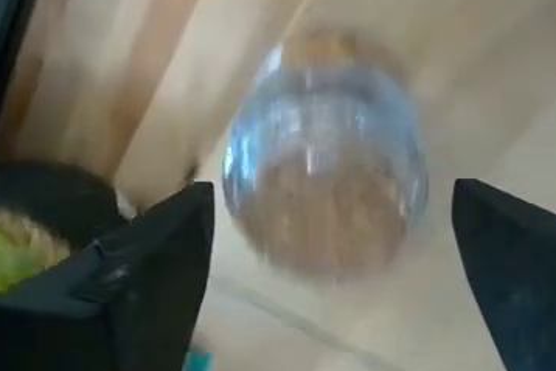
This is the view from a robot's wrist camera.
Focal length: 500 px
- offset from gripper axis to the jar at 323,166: 0 cm to the left, then 2 cm up
